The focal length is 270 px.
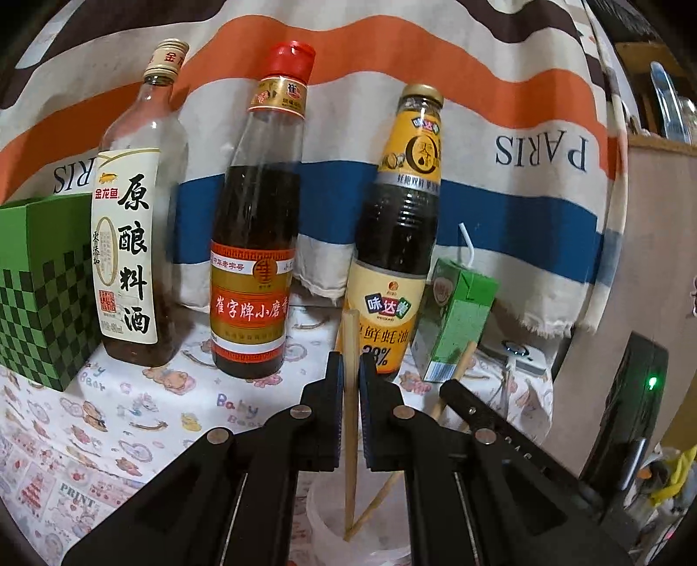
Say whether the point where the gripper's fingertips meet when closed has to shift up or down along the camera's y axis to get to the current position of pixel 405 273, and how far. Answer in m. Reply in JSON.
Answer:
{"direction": "up", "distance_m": 0.047}

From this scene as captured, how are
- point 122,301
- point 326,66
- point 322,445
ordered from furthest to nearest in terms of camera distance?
point 326,66 > point 122,301 > point 322,445

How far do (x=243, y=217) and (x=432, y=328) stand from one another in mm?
184

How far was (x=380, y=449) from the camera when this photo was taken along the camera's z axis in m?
0.07

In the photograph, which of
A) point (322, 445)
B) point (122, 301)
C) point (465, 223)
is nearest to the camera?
point (322, 445)

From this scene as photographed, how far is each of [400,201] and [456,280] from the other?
83mm

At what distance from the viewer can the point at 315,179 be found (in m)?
0.20

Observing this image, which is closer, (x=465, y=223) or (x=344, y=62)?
(x=344, y=62)

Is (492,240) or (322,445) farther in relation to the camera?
(492,240)

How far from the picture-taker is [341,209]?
19.6 centimetres

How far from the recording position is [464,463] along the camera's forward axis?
61mm

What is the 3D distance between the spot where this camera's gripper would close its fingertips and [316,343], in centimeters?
13.9

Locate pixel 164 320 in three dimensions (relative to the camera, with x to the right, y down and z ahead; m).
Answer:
(-0.142, 0.023, 0.173)

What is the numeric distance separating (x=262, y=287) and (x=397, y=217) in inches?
4.01

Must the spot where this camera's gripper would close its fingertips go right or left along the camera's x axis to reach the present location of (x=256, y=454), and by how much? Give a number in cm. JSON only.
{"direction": "left", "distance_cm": 2.4}

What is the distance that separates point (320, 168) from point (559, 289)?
0.740 ft

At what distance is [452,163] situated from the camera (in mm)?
214

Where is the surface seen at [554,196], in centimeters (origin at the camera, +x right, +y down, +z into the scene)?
(17.8, -8.1, 16.8)

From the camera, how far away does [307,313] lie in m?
0.28

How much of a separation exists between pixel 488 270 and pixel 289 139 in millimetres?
236

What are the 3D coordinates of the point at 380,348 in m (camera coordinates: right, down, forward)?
(0.025, 0.044, 0.197)

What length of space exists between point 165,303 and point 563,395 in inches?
18.19

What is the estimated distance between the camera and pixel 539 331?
19.0cm

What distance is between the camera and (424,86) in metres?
0.15

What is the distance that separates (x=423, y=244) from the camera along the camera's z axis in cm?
18.2

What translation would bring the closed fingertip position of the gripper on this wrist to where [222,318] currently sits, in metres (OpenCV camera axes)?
(-0.087, -0.015, 0.043)

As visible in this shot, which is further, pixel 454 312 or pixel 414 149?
pixel 454 312
